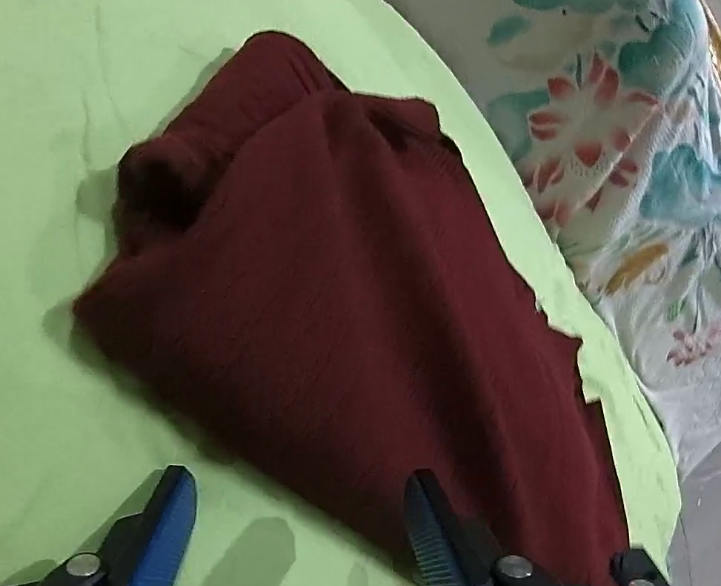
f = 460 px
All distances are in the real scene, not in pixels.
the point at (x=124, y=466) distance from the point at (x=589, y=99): 562 mm
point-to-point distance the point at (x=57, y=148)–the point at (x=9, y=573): 134 mm
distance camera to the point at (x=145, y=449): 113 mm
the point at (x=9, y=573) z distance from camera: 68 mm
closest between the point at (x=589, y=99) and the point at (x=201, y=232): the point at (x=201, y=232)
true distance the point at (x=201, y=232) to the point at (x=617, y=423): 596 mm
